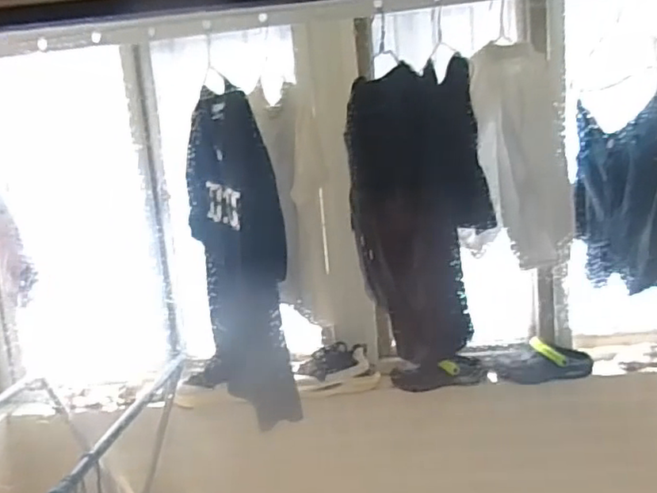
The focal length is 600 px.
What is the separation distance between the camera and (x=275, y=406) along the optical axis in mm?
1302

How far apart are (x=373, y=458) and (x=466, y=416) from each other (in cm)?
34.9

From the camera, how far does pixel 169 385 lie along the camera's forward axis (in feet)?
5.473

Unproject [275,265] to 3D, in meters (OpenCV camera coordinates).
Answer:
(-0.110, 0.039, 1.237)

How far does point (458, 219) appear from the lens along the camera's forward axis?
121.2 centimetres

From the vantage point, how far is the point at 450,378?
5.894 feet

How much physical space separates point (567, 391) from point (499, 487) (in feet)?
1.324

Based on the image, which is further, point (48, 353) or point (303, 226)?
point (48, 353)

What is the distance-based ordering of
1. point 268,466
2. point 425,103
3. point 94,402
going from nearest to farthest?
1. point 425,103
2. point 94,402
3. point 268,466

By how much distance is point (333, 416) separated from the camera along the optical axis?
6.439ft

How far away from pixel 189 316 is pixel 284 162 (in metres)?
0.800

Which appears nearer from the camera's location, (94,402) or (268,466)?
(94,402)

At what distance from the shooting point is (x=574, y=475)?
173.7 cm

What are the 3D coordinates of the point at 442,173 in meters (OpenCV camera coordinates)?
(0.235, -0.151, 1.230)

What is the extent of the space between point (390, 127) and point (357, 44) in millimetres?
556

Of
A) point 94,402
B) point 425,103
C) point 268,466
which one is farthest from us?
point 268,466

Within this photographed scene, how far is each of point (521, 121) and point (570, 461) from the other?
1074mm

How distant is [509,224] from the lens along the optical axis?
4.266ft

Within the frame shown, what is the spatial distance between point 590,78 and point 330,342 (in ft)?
3.278

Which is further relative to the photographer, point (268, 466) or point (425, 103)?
point (268, 466)

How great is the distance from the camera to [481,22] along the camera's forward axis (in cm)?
128.8

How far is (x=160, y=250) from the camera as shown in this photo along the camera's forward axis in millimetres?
1888

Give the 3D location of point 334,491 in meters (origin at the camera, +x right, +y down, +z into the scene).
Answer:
(0.021, 0.825, 2.017)
